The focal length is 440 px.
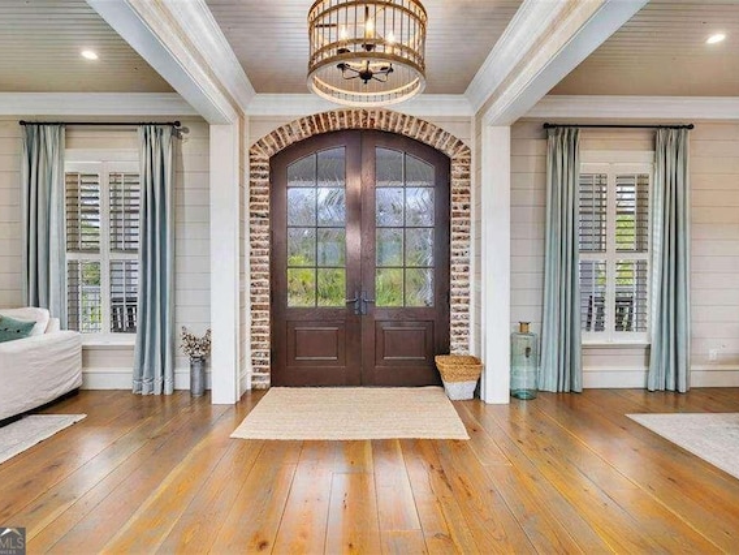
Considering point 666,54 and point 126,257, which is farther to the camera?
point 126,257

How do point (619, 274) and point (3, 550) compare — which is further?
point (619, 274)

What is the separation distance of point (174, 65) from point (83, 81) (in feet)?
6.24

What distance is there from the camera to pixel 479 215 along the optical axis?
172 inches

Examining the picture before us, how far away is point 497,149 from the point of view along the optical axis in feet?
13.6

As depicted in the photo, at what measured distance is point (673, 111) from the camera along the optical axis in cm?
465

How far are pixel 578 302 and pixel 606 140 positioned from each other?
1.77 meters

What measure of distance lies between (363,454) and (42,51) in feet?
13.3

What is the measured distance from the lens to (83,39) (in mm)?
3322

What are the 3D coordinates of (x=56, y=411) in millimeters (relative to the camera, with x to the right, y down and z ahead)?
(-2776, 1183, 3806)

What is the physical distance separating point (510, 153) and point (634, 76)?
122 centimetres

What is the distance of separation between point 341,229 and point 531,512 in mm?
3159

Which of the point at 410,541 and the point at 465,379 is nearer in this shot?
the point at 410,541

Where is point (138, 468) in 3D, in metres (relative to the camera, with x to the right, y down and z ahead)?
(-1.46, 1.21, 2.73)

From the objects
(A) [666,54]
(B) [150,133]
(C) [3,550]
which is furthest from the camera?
(B) [150,133]

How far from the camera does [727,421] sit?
12.1 feet

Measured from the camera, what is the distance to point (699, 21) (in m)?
3.19

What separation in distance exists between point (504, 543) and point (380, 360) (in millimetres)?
2736

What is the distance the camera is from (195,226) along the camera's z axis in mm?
4523

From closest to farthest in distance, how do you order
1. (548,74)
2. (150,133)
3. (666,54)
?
(548,74), (666,54), (150,133)

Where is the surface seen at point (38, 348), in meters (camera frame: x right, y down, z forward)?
(-2.87, 0.62, 3.72)

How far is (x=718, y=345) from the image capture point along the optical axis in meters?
4.79

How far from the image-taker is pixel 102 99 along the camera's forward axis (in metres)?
4.39
